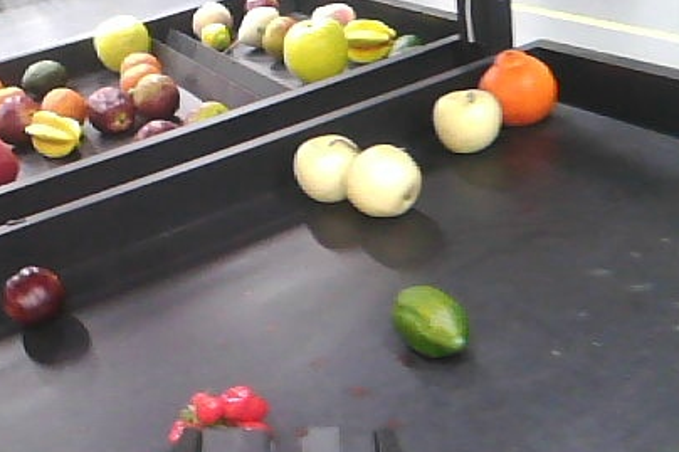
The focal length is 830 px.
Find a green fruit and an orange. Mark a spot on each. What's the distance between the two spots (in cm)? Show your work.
Green fruit: at (429, 318), depth ≈ 69.6 cm
Orange: at (521, 83), depth ≈ 106.2 cm
Offset across the image ≈ 33.2 cm
Depth offset = 106.2 − 69.6 = 36.6 cm
Straight-line distance = √(offset across the image² + depth offset²) = √(33.2² + 36.6²) = 49.4 cm
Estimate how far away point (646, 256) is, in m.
0.79
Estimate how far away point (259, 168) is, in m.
1.06
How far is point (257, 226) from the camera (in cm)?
100.9
